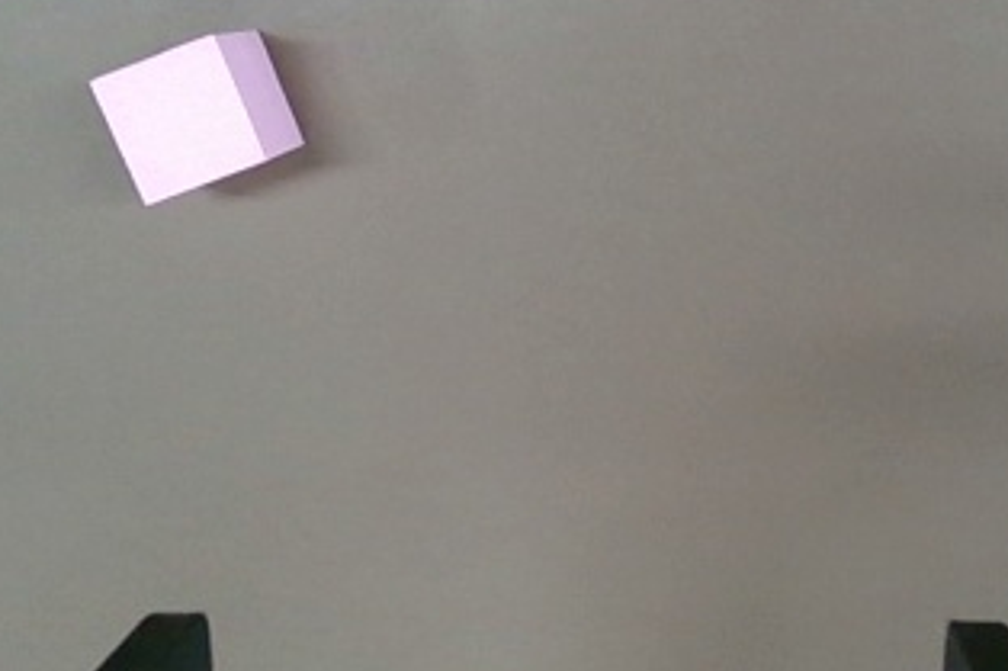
With x growing to the right, is centre_x minus the pink cube at pixel x=200, y=110's x greater than zero? Answer: Yes
Ignoring the half of the frame that the pink cube at pixel x=200, y=110 is missing from, which half remains to look at, left or right? Answer: Left
